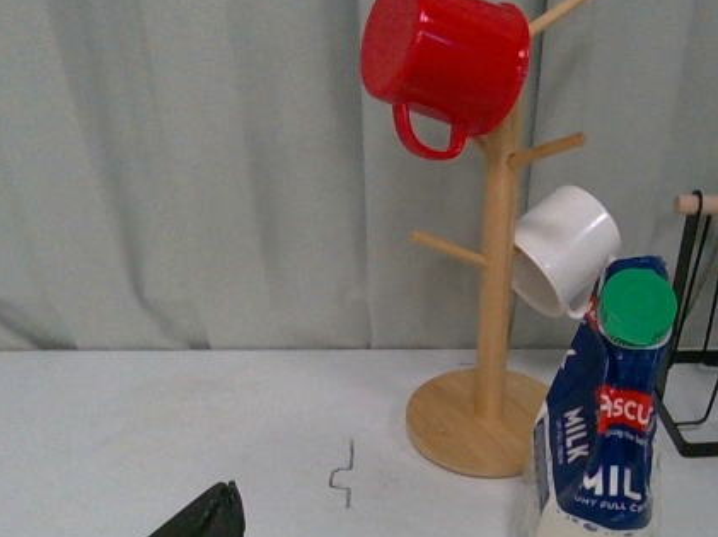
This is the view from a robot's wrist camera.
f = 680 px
### Please check if the fingers are aligned to the green cap at pixel (638, 302) within 4 cm.
No.

### In the wrist-mounted camera's frame, is an up or a down shift needed to point at the tall blue-topped milk carton at pixel (585, 522)?
It has to go down to point at the tall blue-topped milk carton at pixel (585, 522).

### Is 20 cm more than the distance from the fingertips to the wooden mug tree at pixel (471, 416)?
No.

